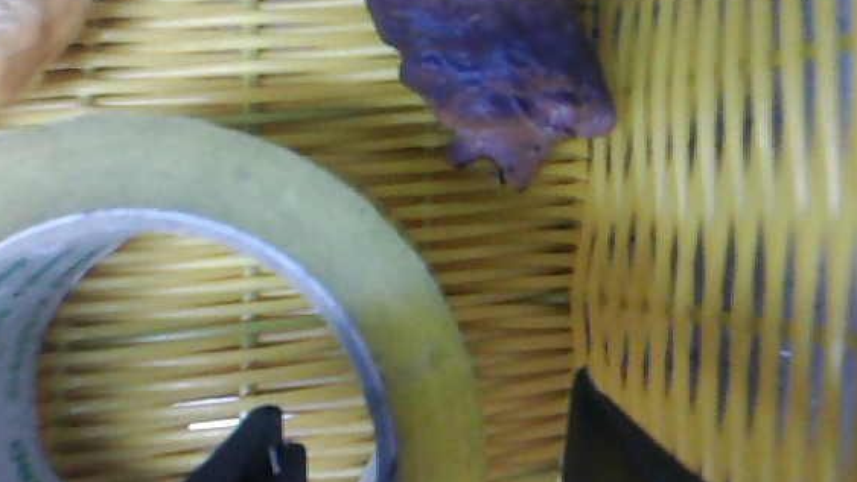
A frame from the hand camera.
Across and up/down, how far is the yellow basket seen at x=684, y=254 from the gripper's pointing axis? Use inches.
Right: 1.8 in, up: 0.8 in.
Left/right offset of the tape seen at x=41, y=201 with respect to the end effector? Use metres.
Left: 0.059 m.
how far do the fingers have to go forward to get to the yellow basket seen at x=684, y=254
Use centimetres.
3.3 cm.
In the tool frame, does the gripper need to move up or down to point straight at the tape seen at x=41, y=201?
Up.
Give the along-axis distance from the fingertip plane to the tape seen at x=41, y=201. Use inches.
0.4 in.
